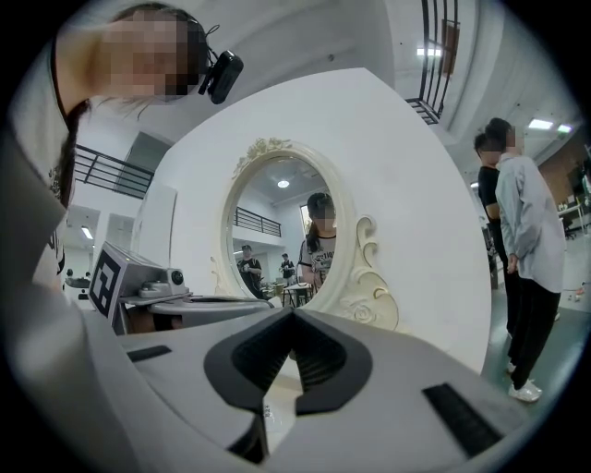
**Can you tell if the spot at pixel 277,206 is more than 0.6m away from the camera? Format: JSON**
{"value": false}

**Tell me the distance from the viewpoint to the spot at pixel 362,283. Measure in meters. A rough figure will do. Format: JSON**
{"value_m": 0.29}

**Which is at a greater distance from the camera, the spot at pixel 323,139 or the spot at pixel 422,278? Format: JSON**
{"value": "spot at pixel 323,139"}

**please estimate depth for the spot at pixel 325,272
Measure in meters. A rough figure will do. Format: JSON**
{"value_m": 0.34}

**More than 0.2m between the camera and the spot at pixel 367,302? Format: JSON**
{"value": true}

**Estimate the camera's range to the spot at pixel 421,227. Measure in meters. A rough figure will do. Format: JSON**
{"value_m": 0.26}

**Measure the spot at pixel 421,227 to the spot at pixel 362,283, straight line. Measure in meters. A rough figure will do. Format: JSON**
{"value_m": 0.19}

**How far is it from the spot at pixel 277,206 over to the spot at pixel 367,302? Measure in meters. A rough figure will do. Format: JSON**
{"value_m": 0.40}

